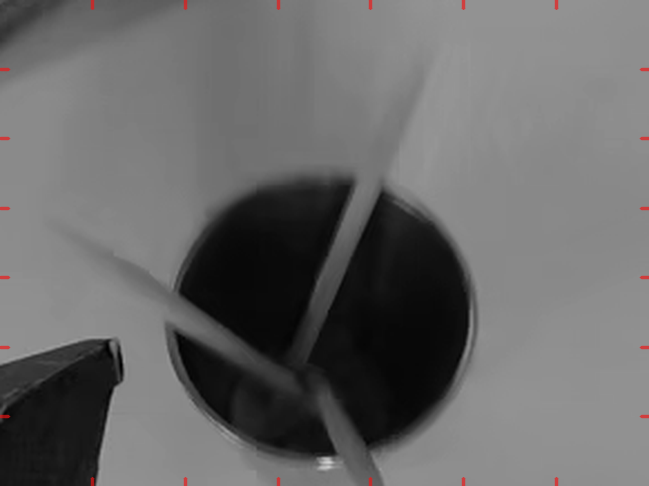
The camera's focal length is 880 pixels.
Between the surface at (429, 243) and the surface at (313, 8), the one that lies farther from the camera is the surface at (313, 8).
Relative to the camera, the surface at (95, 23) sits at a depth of 32.4cm.
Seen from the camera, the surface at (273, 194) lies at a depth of 19.5cm.
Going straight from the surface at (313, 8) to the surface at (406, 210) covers 15.7cm.
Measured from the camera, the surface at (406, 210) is 19.8cm away.
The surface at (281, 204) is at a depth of 19.7cm.
